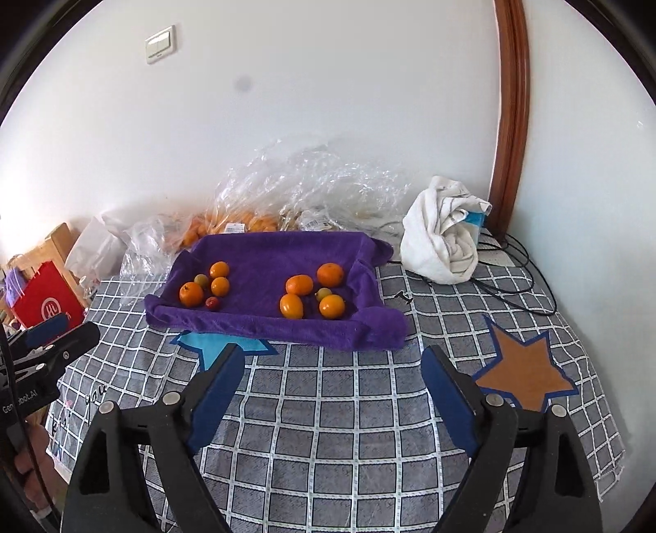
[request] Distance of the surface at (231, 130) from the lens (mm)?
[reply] Its depth is about 461mm.
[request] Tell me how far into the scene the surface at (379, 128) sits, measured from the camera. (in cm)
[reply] 46.9cm from the camera.
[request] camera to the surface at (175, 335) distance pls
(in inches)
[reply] Maybe 13.1in.
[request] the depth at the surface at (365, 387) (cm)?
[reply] Roughly 26.8cm from the viewpoint.
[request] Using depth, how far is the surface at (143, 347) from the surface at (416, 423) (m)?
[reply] Best guess: 0.399m.
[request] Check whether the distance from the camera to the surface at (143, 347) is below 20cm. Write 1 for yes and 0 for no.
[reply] 0
